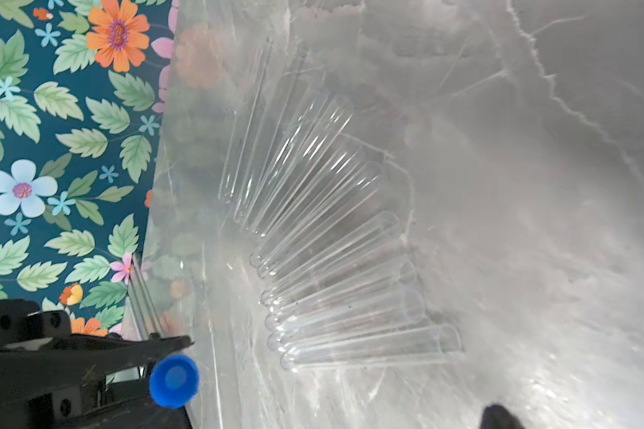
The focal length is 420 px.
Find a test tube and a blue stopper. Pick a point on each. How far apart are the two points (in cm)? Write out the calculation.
Test tube: at (429, 344), depth ≈ 20.0 cm
Blue stopper: at (176, 373), depth ≈ 14.0 cm
Offset across the image ≈ 10.1 cm
Depth offset = 20.0 - 14.0 = 6.0 cm
Straight-line distance = √(offset across the image² + depth offset²) = √(10.1² + 6.0²) = 11.7 cm
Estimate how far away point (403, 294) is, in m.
0.216
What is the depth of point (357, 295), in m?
0.245
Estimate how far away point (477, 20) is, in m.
0.193
